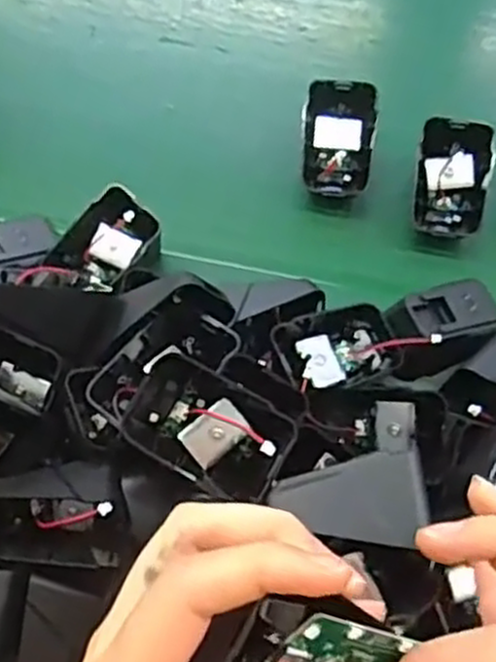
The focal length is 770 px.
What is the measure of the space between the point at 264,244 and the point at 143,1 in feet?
0.700

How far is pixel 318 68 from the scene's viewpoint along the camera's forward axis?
0.529 m

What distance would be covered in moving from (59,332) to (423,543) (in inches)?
8.41

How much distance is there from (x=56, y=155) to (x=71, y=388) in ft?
0.730

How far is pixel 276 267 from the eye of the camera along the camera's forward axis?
1.577ft

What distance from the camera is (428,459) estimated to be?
353 mm

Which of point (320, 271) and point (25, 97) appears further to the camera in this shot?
point (25, 97)

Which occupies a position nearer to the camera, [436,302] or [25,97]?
[436,302]

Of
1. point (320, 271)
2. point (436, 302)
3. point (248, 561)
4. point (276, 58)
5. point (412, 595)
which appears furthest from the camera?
point (276, 58)

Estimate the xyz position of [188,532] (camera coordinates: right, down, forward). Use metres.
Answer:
(-0.017, 0.058, 0.221)

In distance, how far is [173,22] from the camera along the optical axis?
0.550 meters

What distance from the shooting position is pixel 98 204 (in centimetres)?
44.2

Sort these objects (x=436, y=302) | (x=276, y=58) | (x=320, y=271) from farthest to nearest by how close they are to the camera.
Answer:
(x=276, y=58), (x=320, y=271), (x=436, y=302)

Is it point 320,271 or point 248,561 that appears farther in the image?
point 320,271

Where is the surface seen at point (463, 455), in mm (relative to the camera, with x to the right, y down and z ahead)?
(98, 56, 351)

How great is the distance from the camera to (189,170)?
0.504m

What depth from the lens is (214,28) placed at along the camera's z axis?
0.550 m

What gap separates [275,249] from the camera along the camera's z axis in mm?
483

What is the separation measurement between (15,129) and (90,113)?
0.054 meters

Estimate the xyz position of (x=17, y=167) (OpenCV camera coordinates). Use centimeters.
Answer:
(-15.5, -10.9, 51.9)

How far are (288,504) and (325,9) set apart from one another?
1.268 feet

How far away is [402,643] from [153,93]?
41.2 cm

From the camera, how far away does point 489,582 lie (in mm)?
288
